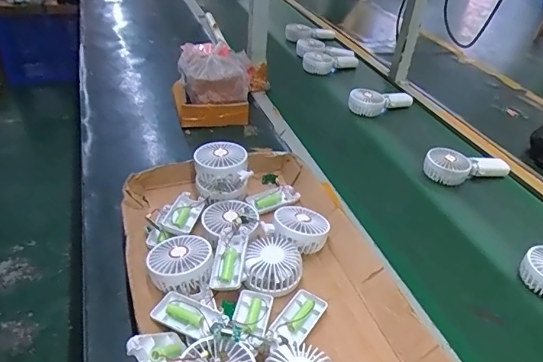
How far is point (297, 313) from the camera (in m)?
0.561
